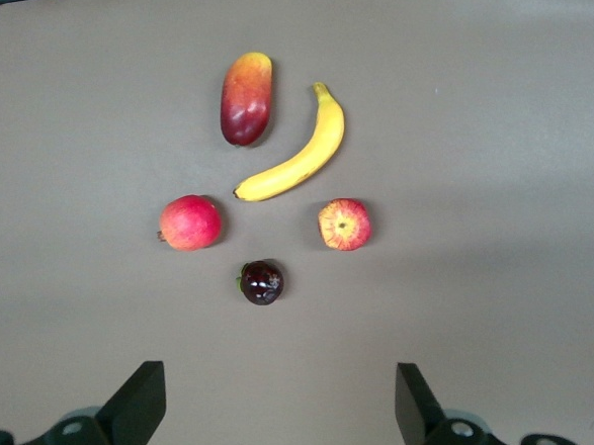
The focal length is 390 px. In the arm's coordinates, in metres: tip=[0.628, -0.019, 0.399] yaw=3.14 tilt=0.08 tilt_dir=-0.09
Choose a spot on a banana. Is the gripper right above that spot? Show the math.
Banana: at (297, 160)
Spot straight below the gripper: (320, 255)
Gap right in the picture ≈ -0.026 m
Gap up in the picture ≈ 0.131 m
Picture right, in the arm's axes = (cos(yaw), sin(yaw)) = (cos(3.14), sin(3.14)) = (-1.000, 0.002)
Picture up, in the arm's axes = (-sin(yaw), cos(yaw)) = (-0.002, -1.000)
Move = gap right * picture right + gap up * picture up = -0.026 * (-1.000, 0.002) + 0.131 * (-0.002, -1.000) = (0.026, -0.131) m
Goal = tip + move = (0.628, -0.019) + (0.026, -0.131) = (0.654, -0.150) m
Length of the move = sqrt(0.026^2 + (-0.131)^2) = 0.134 m
Lined up (within 0.02 m)? 0.134 >= 0.02, so no
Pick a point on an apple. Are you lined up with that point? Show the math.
Apple: at (344, 226)
Spot straight below the gripper: (320, 255)
Gap right in the picture ≈ 0.034 m
Gap up in the picture ≈ 0.045 m
Picture right, in the arm's axes = (cos(yaw), sin(yaw)) = (cos(3.14), sin(3.14)) = (-1.000, 0.002)
Picture up, in the arm's axes = (-sin(yaw), cos(yaw)) = (-0.002, -1.000)
Move = gap right * picture right + gap up * picture up = 0.034 * (-1.000, 0.002) + 0.045 * (-0.002, -1.000) = (-0.034, -0.045) m
Goal = tip + move = (0.628, -0.019) + (-0.034, -0.045) = (0.594, -0.064) m
Length of the move = sqrt((-0.034)^2 + (-0.045)^2) = 0.056 m
Lined up (within 0.02 m)? 0.056 >= 0.02, so no
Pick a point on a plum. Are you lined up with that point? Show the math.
Plum: at (262, 281)
Spot straight below the gripper: (320, 255)
Gap right in the picture ≈ -0.076 m
Gap up in the picture ≈ -0.029 m
Picture right, in the arm's axes = (cos(yaw), sin(yaw)) = (cos(3.14), sin(3.14)) = (-1.000, 0.002)
Picture up, in the arm's axes = (-sin(yaw), cos(yaw)) = (-0.002, -1.000)
Move = gap right * picture right + gap up * picture up = -0.076 * (-1.000, 0.002) + (-0.029) * (-0.002, -1.000) = (0.076, 0.029) m
Goal = tip + move = (0.628, -0.019) + (0.076, 0.029) = (0.704, 0.010) m
Length of the move = sqrt(0.076^2 + 0.029^2) = 0.081 m
Lined up (within 0.02 m)? 0.081 >= 0.02, so no
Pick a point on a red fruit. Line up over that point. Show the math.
Red fruit: at (191, 220)
Spot straight below the gripper: (320, 255)
Gap right in the picture ≈ -0.163 m
Gap up in the picture ≈ 0.055 m
Picture right, in the arm's axes = (cos(yaw), sin(yaw)) = (cos(3.14), sin(3.14)) = (-1.000, 0.002)
Picture up, in the arm's axes = (-sin(yaw), cos(yaw)) = (-0.002, -1.000)
Move = gap right * picture right + gap up * picture up = -0.163 * (-1.000, 0.002) + 0.055 * (-0.002, -1.000) = (0.163, -0.055) m
Goal = tip + move = (0.628, -0.019) + (0.163, -0.055) = (0.791, -0.074) m
Length of the move = sqrt(0.163^2 + (-0.055)^2) = 0.172 m
Lined up to begin with (within 0.02 m)? 0.172 >= 0.02, so no
